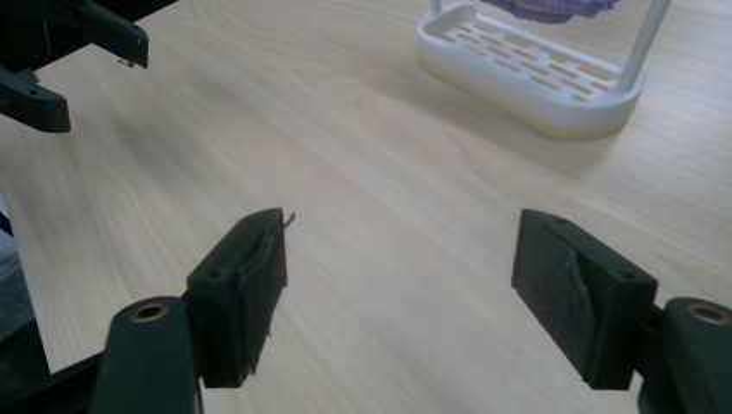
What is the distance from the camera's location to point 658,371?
6.1cm

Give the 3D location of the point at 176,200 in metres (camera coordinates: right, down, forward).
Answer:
(-0.129, -0.004, 0.256)

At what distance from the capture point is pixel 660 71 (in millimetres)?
246

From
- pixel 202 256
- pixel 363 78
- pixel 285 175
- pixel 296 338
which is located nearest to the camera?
pixel 296 338

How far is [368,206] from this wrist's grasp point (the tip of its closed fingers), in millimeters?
111

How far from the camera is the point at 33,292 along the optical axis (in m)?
0.23

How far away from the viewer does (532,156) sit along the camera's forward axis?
22.3cm

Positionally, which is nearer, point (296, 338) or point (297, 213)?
point (296, 338)

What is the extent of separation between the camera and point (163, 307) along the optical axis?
0.07m

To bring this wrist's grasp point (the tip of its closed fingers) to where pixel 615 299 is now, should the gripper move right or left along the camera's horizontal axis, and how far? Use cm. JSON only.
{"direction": "right", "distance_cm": 3.5}

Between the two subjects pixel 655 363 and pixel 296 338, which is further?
pixel 296 338

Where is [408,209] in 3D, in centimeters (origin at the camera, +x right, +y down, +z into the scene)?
(2.5, 0.2, 21.6)

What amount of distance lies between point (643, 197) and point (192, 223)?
26.0 centimetres

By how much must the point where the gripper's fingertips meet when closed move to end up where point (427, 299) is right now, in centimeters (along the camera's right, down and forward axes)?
(2.1, 3.8, 6.9)

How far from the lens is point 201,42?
39.9 cm

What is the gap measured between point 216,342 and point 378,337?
119 mm

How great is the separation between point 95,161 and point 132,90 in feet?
0.32

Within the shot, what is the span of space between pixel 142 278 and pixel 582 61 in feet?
1.02

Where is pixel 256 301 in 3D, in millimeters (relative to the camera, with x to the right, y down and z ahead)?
(-22, 19, 74)

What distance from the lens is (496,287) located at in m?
0.18

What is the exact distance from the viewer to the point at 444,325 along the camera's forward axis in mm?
173

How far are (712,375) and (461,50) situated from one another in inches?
9.89

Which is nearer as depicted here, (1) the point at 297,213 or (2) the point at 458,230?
(2) the point at 458,230

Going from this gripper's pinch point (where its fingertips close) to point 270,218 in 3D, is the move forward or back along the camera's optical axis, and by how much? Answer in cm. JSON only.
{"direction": "back", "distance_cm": 2.0}

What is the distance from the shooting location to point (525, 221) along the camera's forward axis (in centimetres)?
9.2

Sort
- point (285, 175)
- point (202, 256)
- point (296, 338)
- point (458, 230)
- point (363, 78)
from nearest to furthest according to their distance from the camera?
1. point (296, 338)
2. point (458, 230)
3. point (202, 256)
4. point (285, 175)
5. point (363, 78)

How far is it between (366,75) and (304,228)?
5.96 inches
